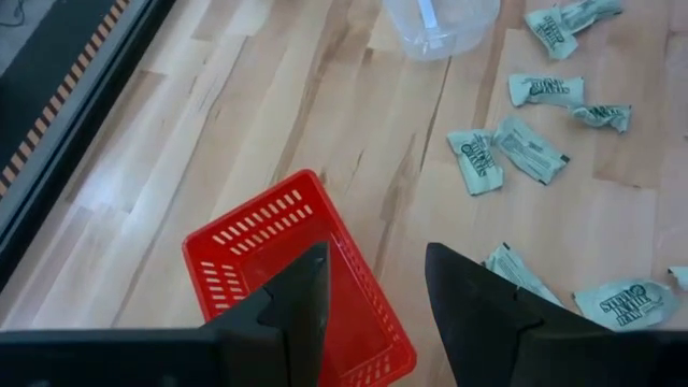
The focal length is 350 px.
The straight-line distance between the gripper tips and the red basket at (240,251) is 211 mm.
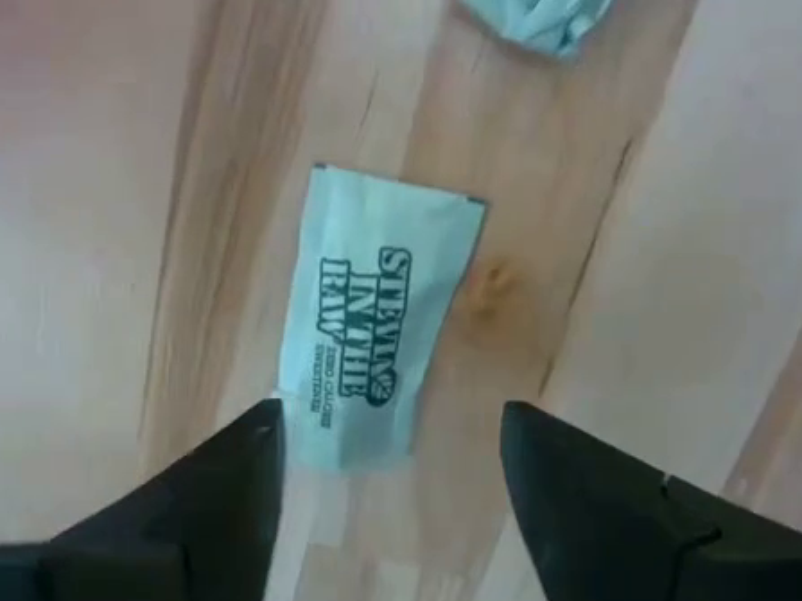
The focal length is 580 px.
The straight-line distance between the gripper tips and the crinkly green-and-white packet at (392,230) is 38 mm.
